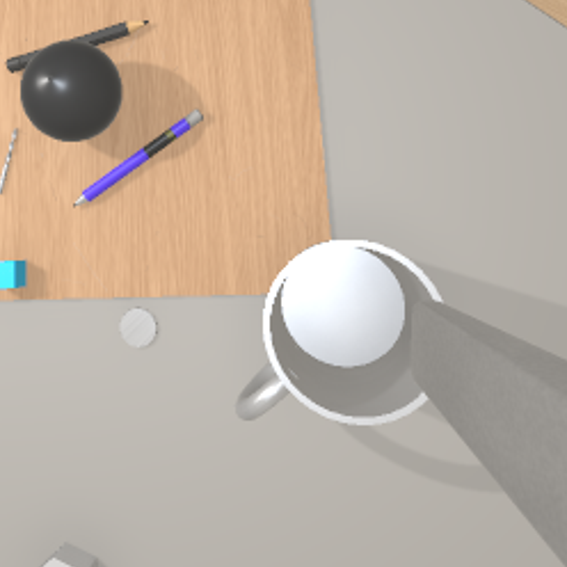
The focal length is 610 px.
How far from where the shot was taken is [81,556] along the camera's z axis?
0.412 meters

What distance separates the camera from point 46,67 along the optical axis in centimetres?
32.9

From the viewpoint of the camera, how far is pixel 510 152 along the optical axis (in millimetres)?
390

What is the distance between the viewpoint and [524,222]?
39.3cm

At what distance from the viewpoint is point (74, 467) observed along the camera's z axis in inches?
16.37
